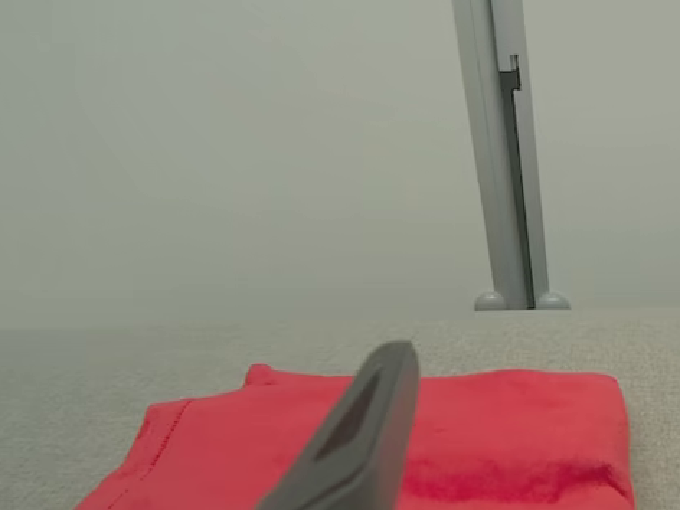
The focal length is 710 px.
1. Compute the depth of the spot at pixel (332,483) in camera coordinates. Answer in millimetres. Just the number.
81
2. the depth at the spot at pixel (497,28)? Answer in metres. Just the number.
0.708
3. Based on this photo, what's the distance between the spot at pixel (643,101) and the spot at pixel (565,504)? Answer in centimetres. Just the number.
54.6
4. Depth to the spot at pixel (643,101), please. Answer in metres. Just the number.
0.667
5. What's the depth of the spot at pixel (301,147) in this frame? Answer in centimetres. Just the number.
84.5
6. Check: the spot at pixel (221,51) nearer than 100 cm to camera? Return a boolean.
true
